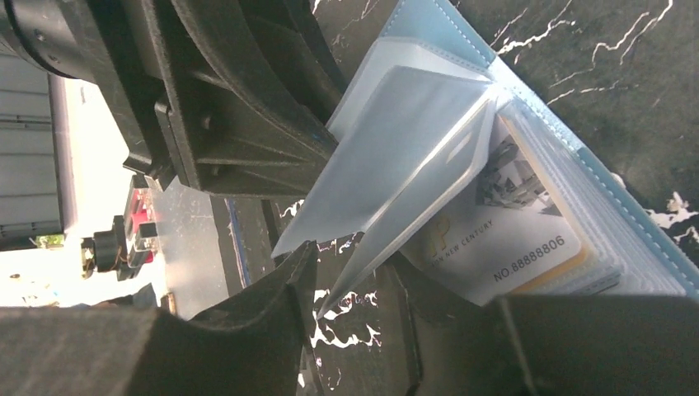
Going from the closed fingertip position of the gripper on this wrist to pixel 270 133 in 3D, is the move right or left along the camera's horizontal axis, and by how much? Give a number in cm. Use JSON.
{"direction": "left", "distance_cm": 2.9}

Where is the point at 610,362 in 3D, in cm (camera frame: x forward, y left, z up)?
(3.0, -2.2, -1.4)

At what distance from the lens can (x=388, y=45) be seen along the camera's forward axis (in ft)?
0.409

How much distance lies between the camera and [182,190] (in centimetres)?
52.3

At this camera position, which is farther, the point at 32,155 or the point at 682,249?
the point at 32,155

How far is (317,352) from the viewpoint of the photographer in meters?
0.254

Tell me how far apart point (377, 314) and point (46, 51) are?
0.605 ft

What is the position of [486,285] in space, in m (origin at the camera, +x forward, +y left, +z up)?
(0.136, -0.052, -0.032)

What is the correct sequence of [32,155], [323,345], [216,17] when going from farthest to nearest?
[32,155] → [323,345] → [216,17]

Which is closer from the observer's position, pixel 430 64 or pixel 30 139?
pixel 430 64

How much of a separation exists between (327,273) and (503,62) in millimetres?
160

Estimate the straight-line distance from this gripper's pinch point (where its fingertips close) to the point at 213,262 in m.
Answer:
0.326

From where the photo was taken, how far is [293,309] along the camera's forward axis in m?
0.084

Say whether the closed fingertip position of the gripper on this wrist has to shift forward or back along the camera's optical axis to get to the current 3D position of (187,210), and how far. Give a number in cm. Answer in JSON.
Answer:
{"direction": "forward", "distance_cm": 36.0}

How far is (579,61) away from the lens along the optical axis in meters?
0.112

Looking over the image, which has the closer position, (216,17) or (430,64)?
(216,17)

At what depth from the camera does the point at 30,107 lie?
1.954 meters

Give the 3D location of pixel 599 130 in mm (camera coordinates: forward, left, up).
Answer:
(109, -77, 22)

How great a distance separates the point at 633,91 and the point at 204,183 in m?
0.154

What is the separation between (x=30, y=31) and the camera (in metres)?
0.120

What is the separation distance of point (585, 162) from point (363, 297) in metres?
0.135

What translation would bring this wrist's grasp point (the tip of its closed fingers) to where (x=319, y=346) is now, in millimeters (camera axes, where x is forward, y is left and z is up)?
(103, 20, -84)

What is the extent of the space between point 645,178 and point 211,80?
13.2 cm

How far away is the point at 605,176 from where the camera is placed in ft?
0.358

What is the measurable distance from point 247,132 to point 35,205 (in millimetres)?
2310

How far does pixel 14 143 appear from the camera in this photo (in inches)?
73.39

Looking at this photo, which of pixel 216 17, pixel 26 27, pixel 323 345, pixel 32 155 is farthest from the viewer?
pixel 32 155
